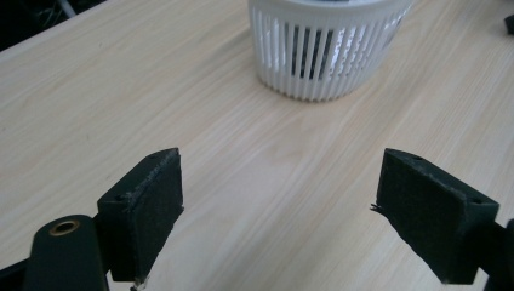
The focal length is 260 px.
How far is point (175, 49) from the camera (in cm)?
31.2
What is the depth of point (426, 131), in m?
0.234
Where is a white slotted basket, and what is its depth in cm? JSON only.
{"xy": [321, 39], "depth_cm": 19.0}
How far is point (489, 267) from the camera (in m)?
0.064
